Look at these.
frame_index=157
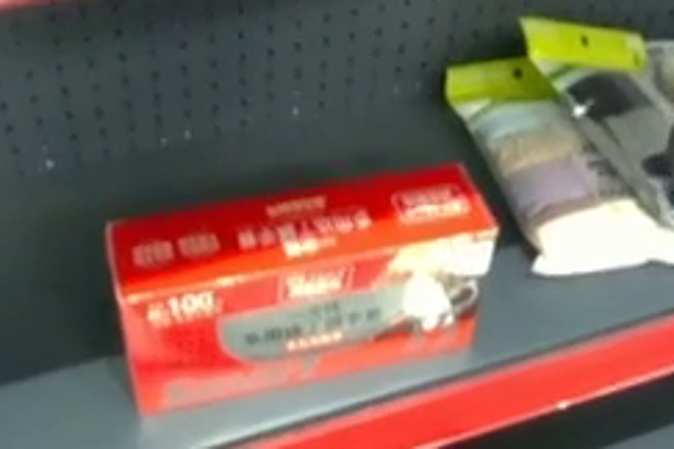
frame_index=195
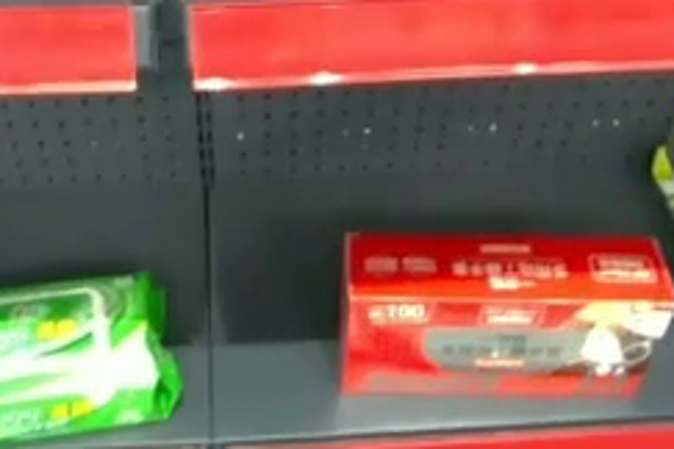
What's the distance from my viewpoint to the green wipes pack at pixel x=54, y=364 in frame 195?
684 mm
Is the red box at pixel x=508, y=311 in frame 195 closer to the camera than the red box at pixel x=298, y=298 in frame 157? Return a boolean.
false
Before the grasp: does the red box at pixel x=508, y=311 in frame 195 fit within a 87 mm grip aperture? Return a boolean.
false
